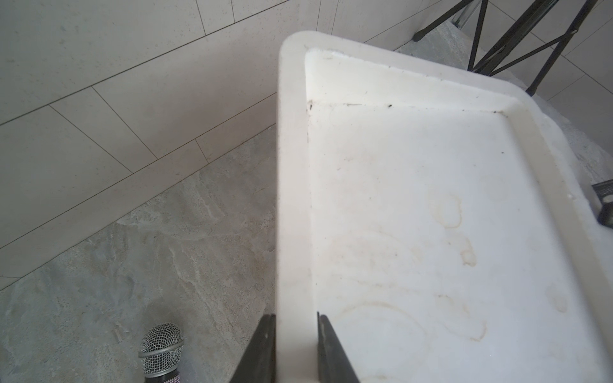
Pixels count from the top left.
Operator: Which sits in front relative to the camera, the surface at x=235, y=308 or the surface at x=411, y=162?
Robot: the surface at x=411, y=162
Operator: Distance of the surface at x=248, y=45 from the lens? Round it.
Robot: 0.28 m
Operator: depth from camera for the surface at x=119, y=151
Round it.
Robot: 0.27 m
